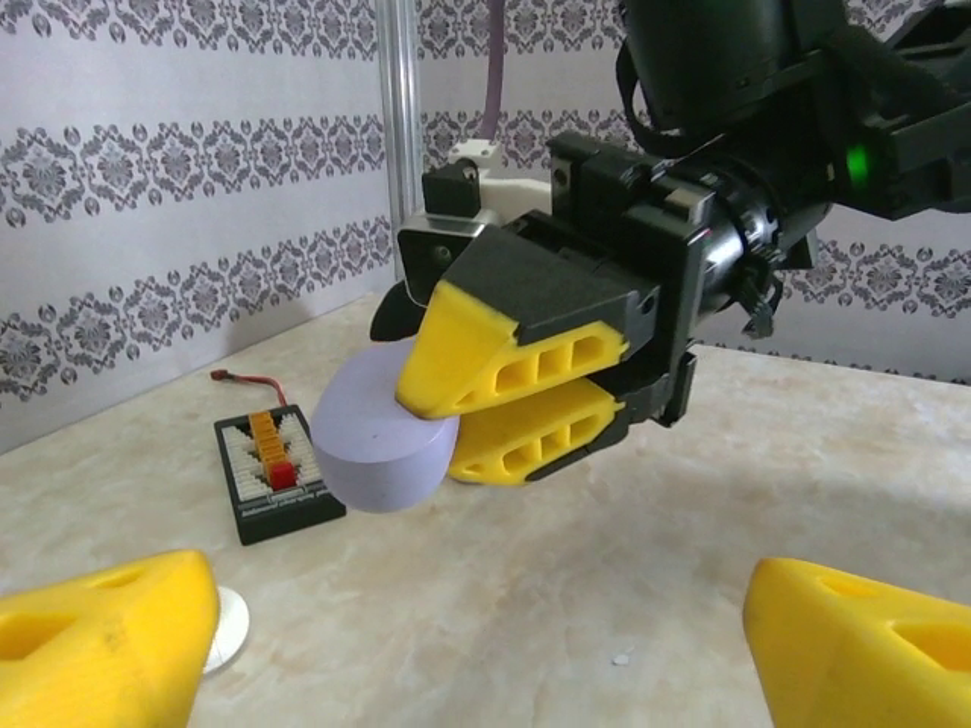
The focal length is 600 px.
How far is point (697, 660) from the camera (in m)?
0.284
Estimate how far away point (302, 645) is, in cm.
29.7
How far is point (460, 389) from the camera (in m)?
0.163
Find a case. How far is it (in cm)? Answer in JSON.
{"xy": [370, 448], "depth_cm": 16.2}
